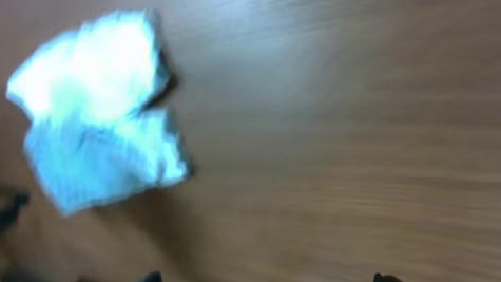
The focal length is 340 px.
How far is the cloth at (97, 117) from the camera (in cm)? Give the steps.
True span ≈ 19.1 cm
Edge pixels: (73, 31), (121, 198)
Span in the image = √((121 - 73)² + (198 - 31)²) = 174 px
Distance from the camera = focal length · true span / span in the image = 340 · 19.1 / 174 = 37.3 cm
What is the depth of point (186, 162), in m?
0.34
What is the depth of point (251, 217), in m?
0.32
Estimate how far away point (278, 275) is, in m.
0.33
